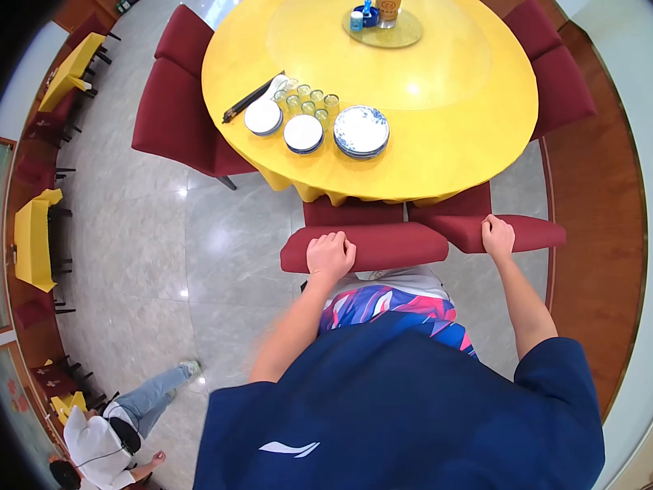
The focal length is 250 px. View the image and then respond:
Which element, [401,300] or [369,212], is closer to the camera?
[401,300]

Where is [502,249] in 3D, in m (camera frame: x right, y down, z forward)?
(0.416, 0.009, 0.488)

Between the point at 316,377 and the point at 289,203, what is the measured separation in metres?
1.343

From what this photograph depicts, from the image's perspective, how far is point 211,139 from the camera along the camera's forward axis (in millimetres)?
987

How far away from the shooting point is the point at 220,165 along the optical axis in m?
1.116

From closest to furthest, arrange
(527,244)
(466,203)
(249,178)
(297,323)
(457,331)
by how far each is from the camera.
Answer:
1. (457,331)
2. (297,323)
3. (527,244)
4. (466,203)
5. (249,178)

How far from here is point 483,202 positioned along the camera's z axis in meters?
0.973

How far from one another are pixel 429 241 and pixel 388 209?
0.446m

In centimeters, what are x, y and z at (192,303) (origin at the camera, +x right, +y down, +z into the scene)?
(-96.9, 40.0, 156.9)

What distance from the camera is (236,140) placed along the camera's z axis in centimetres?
78.2

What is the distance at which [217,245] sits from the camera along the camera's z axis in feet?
5.197

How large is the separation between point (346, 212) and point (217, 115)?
657mm

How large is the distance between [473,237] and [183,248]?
1.729m

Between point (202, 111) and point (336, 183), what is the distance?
69.9 centimetres

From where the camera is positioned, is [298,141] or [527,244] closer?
[527,244]

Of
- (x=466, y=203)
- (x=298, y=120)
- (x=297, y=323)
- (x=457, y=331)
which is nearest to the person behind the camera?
(x=457, y=331)

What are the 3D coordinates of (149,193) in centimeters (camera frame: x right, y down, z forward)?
(-141.6, -40.8, 158.3)

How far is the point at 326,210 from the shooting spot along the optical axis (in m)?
1.043

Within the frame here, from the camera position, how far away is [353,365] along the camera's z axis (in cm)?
27.8

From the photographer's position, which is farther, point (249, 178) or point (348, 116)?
point (249, 178)

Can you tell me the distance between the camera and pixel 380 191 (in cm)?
75.5

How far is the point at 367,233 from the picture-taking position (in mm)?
667

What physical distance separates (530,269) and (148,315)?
9.650 feet
